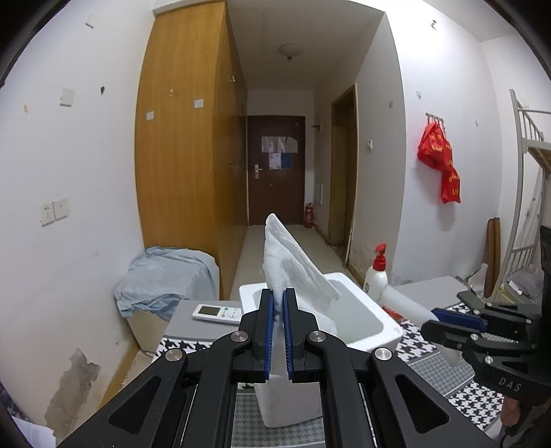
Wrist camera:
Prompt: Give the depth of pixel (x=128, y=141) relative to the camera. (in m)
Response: Its depth is about 1.035 m.

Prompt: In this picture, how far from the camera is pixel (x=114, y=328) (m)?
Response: 0.877 m from the camera.

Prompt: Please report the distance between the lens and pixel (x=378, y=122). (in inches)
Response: Roughly 55.7 in from the viewpoint.

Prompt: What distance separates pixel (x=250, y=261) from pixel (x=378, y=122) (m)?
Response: About 2.023 m.

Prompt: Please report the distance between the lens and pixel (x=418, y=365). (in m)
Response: Approximately 0.295 m.

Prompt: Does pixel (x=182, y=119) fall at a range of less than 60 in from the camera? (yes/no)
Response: yes

